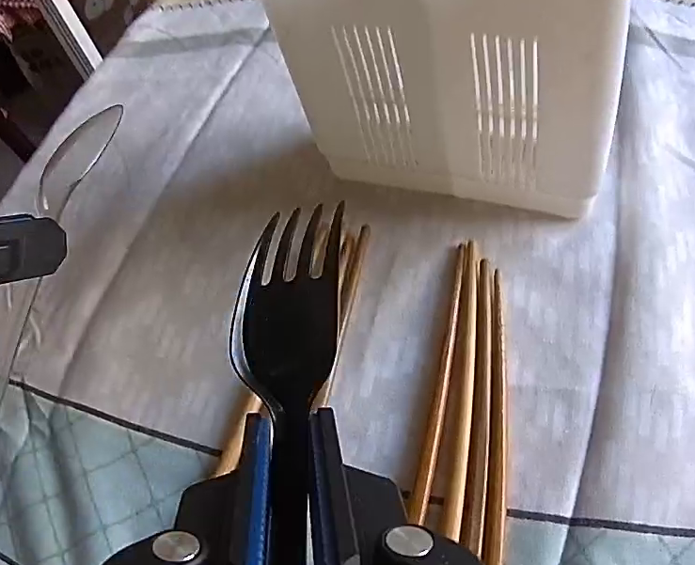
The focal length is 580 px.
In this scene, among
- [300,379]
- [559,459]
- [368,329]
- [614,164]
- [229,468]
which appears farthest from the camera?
[614,164]

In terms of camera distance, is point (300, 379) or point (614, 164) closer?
point (300, 379)

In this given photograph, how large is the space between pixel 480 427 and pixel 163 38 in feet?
1.275

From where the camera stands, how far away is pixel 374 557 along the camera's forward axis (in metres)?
0.079

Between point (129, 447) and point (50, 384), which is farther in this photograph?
point (50, 384)

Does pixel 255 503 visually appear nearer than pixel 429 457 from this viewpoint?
Yes

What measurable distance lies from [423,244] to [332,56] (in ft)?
0.302

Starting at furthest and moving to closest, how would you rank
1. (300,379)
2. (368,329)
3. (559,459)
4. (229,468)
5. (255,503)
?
1. (368,329)
2. (229,468)
3. (559,459)
4. (300,379)
5. (255,503)

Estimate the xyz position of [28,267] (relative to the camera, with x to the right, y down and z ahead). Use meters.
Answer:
(-0.100, -0.005, 0.163)

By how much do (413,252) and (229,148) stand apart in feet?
0.438

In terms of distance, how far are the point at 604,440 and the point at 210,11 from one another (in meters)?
0.421

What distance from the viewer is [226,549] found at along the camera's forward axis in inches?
3.17

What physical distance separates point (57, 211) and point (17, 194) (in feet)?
0.175

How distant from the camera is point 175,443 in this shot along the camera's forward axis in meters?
0.230

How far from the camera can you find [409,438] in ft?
0.698

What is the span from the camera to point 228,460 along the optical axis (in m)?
0.221

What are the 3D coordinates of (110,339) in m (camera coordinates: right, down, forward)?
(-0.115, 0.028, 0.266)

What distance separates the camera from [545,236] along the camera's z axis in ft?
0.816

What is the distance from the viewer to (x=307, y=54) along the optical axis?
222 mm

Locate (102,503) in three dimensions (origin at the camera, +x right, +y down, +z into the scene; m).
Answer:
(-0.102, 0.094, 0.217)

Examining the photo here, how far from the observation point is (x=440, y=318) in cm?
23.8

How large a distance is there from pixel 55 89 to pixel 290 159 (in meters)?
1.952

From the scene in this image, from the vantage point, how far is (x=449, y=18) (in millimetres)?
183
